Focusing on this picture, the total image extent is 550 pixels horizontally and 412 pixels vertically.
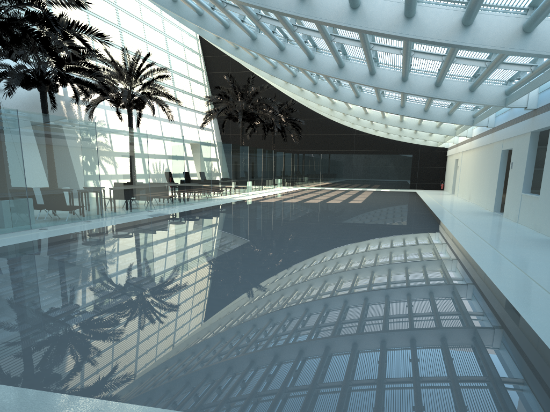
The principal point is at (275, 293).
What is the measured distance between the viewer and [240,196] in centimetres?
2487

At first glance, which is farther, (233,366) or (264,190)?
(264,190)

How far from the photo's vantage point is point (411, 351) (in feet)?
13.5

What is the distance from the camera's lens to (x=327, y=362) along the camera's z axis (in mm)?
3830

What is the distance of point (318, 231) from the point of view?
11.8m

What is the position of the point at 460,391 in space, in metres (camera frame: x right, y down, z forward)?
(1.33, 0.71, 3.37)

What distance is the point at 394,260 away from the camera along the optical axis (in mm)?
8210

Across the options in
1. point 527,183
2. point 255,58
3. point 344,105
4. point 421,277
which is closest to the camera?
point 421,277

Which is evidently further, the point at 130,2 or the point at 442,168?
the point at 442,168

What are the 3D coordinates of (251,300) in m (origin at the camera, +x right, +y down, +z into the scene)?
(-0.28, 0.09, 5.57)

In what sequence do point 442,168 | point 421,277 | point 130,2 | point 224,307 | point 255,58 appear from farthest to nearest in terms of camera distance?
point 442,168, point 130,2, point 255,58, point 421,277, point 224,307

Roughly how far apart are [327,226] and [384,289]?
22.8 feet

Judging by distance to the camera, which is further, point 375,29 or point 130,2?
point 130,2

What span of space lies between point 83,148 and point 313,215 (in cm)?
739

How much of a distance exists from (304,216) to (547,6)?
9.56 m

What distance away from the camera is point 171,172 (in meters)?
17.5

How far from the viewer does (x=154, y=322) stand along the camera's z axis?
4750 mm

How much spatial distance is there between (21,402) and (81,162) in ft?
35.8

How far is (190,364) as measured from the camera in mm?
3745

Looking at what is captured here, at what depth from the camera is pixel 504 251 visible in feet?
29.5

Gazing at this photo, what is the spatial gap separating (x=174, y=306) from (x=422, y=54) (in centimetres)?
917

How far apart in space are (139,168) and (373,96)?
10398 mm

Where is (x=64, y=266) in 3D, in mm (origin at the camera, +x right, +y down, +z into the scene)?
(-3264, -405, 7250)
